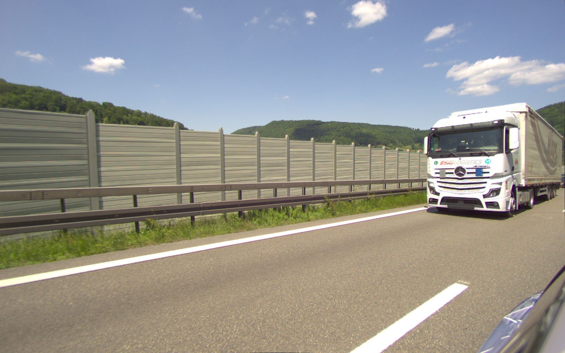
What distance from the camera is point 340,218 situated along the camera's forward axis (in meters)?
9.49

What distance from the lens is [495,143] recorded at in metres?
10.3

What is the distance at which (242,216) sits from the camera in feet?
27.6

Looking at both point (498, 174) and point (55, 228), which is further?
point (498, 174)

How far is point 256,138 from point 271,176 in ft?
6.84

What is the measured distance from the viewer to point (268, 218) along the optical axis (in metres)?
8.32

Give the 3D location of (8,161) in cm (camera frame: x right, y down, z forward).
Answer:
(-755, -31, 816)

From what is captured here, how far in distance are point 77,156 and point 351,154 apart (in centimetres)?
1497

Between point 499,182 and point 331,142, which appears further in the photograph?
point 331,142

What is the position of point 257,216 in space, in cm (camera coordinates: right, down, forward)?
(-60, 118, 820)

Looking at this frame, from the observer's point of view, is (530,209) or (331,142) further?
(331,142)

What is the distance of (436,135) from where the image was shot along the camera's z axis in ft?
36.6

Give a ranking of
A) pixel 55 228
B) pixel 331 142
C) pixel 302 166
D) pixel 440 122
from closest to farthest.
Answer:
pixel 55 228 → pixel 440 122 → pixel 302 166 → pixel 331 142

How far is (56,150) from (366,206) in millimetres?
10731

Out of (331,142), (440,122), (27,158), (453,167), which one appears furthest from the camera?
(331,142)

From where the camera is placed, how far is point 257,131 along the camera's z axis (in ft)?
46.1

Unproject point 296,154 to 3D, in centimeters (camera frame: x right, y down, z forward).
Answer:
(97, -97, 1597)

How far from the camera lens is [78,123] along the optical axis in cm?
948

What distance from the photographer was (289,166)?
15677 millimetres

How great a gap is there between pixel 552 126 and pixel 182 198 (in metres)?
19.0

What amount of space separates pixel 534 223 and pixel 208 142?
1159 centimetres

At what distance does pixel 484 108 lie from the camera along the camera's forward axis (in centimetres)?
1200

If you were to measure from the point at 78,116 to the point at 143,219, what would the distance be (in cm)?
544
